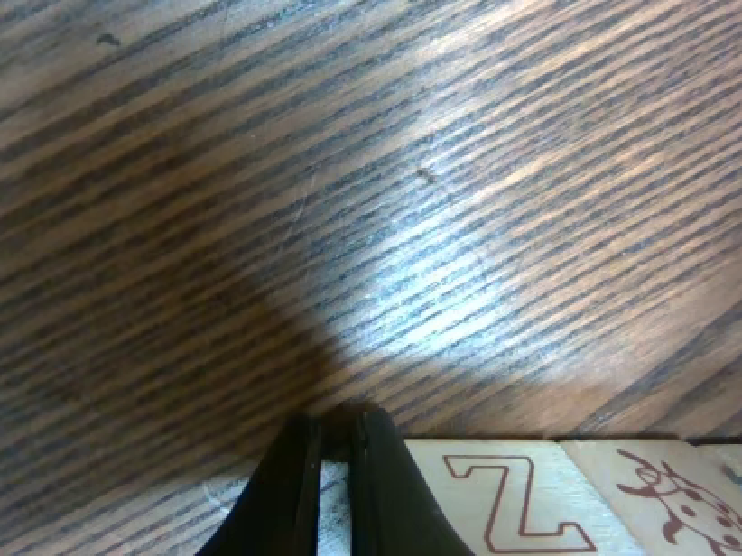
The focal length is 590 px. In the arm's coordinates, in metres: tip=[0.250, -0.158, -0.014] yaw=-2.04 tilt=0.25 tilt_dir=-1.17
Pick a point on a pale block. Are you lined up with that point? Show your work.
Pale block: at (520, 502)
Spot straight below the gripper: (316, 437)
Gap right in the picture ≈ 0.029 m
Gap up in the picture ≈ -0.003 m
Picture right, in the arm's axes = (cos(yaw), sin(yaw)) = (cos(-2.04), sin(-2.04)) = (-0.452, -0.892)
Picture up, in the arm's axes = (-sin(yaw), cos(yaw)) = (0.892, -0.452)
Move = gap right × picture right + gap up × picture up = 0.029 × (-0.452, -0.892) + (-0.003) × (0.892, -0.452) = (-0.016, -0.025) m
New position = tip + move = (0.250, -0.158) + (-0.016, -0.025) = (0.234, -0.183) m
Length of the move = √((-0.016)² + (-0.025)²) = 0.030 m
Lined up (within 0.02 m)? 0.030 ≥ 0.02, so no
